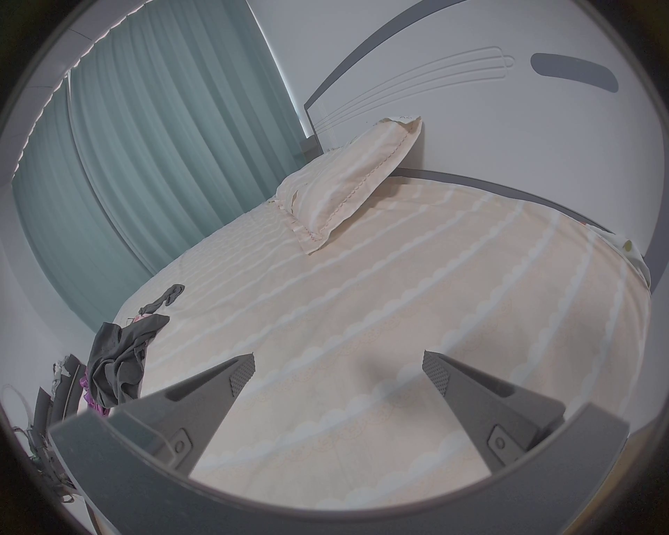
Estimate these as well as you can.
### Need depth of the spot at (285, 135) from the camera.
roughly 1.21 m

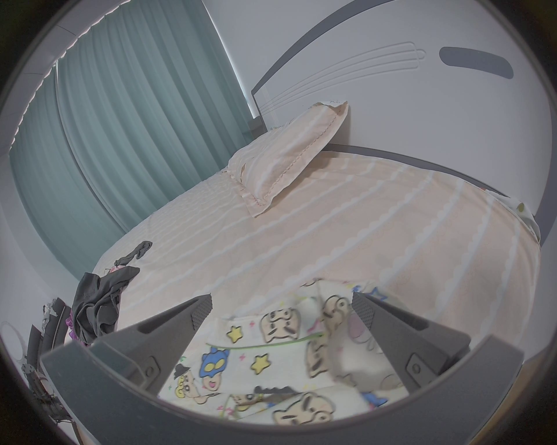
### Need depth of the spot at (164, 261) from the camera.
roughly 0.38 m

